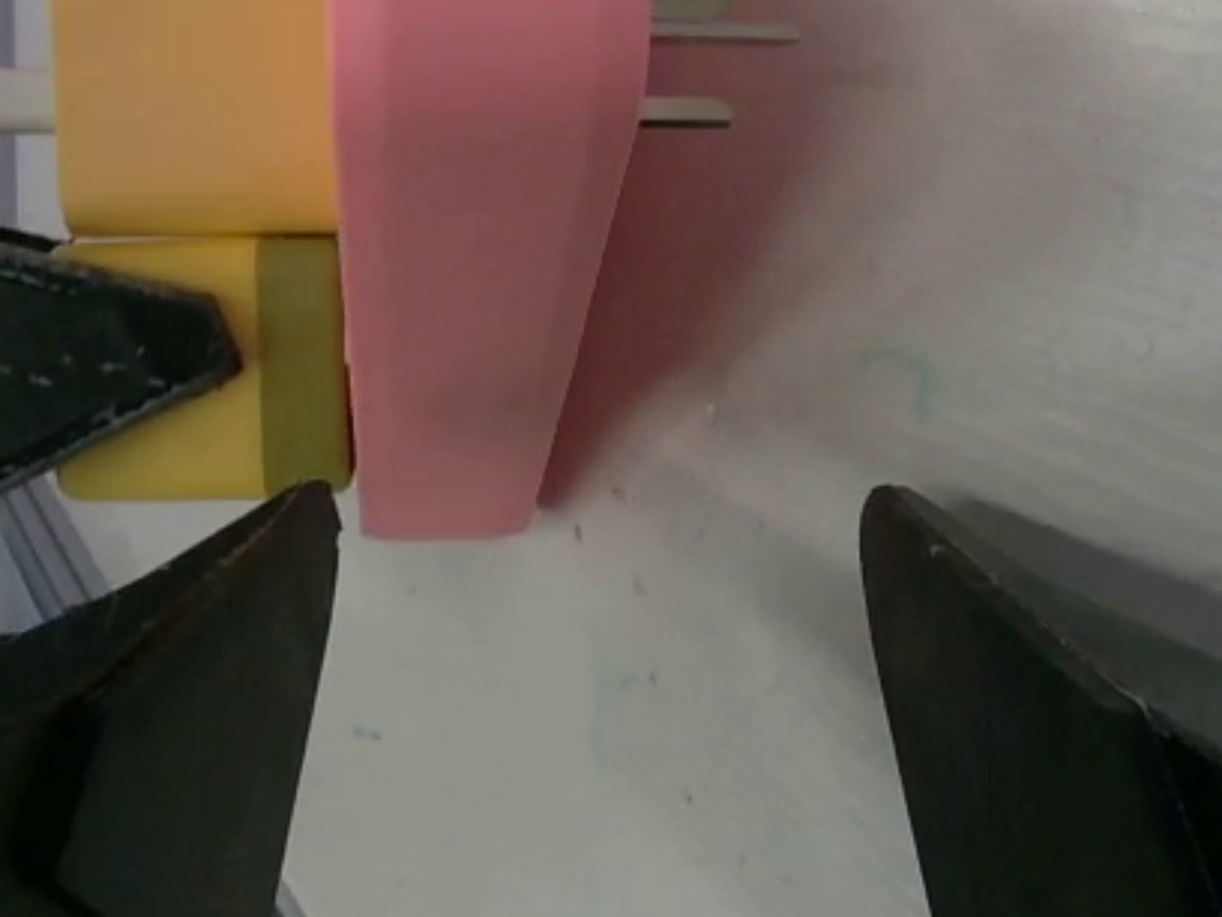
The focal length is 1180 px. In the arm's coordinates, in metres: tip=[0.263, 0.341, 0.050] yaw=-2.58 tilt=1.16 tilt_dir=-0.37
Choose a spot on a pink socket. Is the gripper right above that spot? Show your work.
Pink socket: at (480, 85)
Going straight down, the gripper lands at: (806, 490)
Gap right in the image ~ 0.020 m (measured in the arm's xy plane; from this camera angle, the point appears left of the landing spot)
Gap up in the image ~ 0.047 m
Image right, in the arm's axes = (cos(yaw), sin(yaw)) = (cos(-2.58), sin(-2.58)) = (-0.846, -0.533)
Image up, in the arm's axes = (-sin(yaw), cos(yaw)) = (0.533, -0.846)
Move = gap right * image right + gap up * image up = 0.020 * (-0.846, -0.533) + 0.047 * (0.533, -0.846) = (0.008, -0.050) m
New position = tip + move = (0.263, 0.341) + (0.008, -0.050) = (0.271, 0.291) m
Distance to move = sqrt(0.008**2 + (-0.050)**2) = 0.051 m
Lined up (within 0.02 m)? 0.051 >= 0.02, so no
